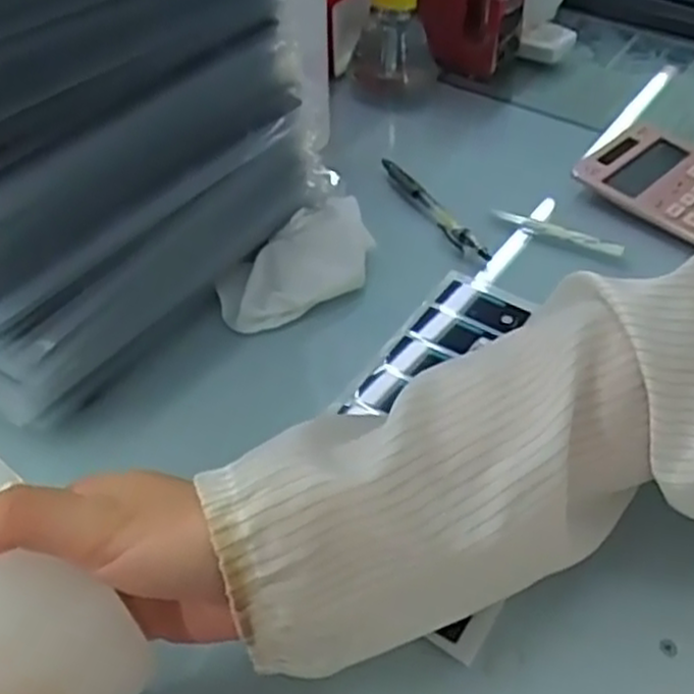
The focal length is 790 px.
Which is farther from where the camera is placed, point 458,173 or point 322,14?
point 458,173

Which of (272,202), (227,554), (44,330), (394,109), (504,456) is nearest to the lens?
(227,554)

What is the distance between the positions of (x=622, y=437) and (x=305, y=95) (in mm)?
337

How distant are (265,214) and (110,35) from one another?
15.3cm

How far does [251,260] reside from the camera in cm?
55.9

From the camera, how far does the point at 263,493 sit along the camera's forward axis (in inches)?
10.90

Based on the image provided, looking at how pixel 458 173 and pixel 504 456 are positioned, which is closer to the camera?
pixel 504 456

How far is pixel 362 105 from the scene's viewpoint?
734 mm

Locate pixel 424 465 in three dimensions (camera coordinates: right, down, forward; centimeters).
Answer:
(2.9, 4.5, 30.1)

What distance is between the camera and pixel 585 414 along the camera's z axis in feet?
1.075

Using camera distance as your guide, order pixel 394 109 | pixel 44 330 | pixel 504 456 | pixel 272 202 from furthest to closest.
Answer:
pixel 394 109
pixel 272 202
pixel 44 330
pixel 504 456

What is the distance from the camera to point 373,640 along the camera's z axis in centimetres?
31.4

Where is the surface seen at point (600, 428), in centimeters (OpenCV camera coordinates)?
(10.6, 3.4, 32.9)

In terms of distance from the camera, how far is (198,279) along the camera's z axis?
525mm

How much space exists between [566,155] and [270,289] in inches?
14.60

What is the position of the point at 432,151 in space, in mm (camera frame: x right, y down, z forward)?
(84, -191, 762)

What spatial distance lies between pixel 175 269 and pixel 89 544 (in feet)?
0.877

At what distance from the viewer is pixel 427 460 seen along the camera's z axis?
303 mm

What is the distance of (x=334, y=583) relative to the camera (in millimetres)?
286

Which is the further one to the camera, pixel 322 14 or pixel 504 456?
pixel 322 14

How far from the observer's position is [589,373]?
0.328 meters

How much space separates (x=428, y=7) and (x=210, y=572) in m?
0.612

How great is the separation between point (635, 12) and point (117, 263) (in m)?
0.653
